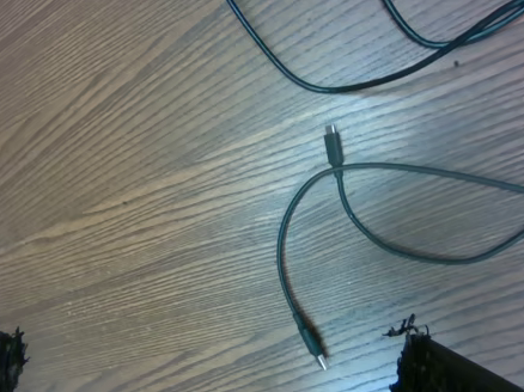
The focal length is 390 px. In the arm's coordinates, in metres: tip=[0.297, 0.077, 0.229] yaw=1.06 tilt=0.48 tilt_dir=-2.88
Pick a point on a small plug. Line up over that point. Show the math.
Small plug: pixel (334, 151)
Spot straight below the gripper: (313, 228)
Gap right in the image ≈ 0.015 m
Gap up in the image ≈ 0.062 m
Image right, in the arm's axes = (cos(yaw), sin(yaw)) = (cos(1.06), sin(1.06)) = (0.489, 0.872)
Image up, in the arm's axes = (-sin(yaw), cos(yaw)) = (-0.872, 0.489)
Move = gap right × image right + gap up × image up = 0.015 × (0.489, 0.872) + 0.062 × (-0.872, 0.489) = (-0.047, 0.043) m
New position = tip + move = (0.297, 0.077) + (-0.047, 0.043) = (0.250, 0.120) m
Length of the move = √((-0.047)² + 0.043²) = 0.064 m
Already lined up (within 0.02 m)? 0.064 ≥ 0.02, so no
